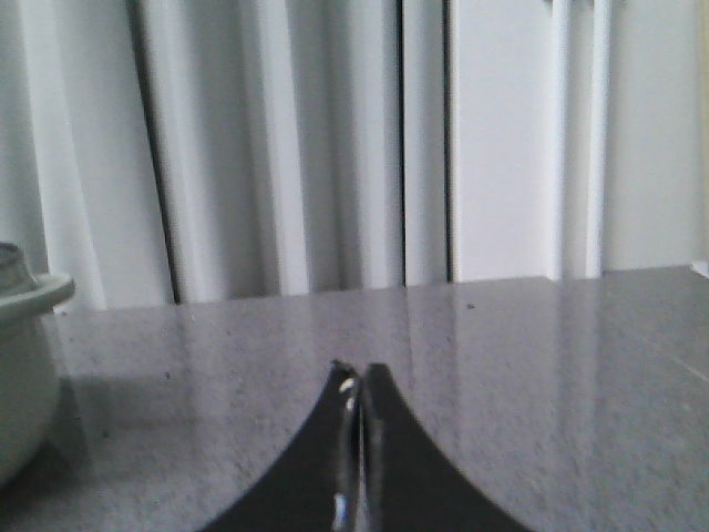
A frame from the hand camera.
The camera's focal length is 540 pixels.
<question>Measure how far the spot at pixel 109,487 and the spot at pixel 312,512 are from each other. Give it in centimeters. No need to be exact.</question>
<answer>31 cm.</answer>
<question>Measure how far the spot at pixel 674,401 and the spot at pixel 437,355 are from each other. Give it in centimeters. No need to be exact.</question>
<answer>18 cm.</answer>
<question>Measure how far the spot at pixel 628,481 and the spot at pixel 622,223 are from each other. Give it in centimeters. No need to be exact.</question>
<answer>48 cm.</answer>
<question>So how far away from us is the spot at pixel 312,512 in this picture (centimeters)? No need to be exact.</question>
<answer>7 cm.</answer>
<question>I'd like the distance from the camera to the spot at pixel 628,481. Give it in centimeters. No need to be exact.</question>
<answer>30 cm.</answer>
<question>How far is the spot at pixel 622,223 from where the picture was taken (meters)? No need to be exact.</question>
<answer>0.70 m.</answer>
